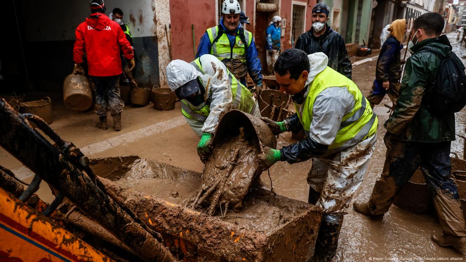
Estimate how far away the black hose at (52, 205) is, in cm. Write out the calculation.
Opposite edges: (62, 194), (44, 215)
Actual size ~ 11.2 cm
Apparent size = sqrt((62 - 44)**2 + (215 - 194)**2) = 28 px
Focal length ~ 300 px
Depth = focal length * actual size / apparent size = 300 * 11.2 / 28 = 120.0 cm
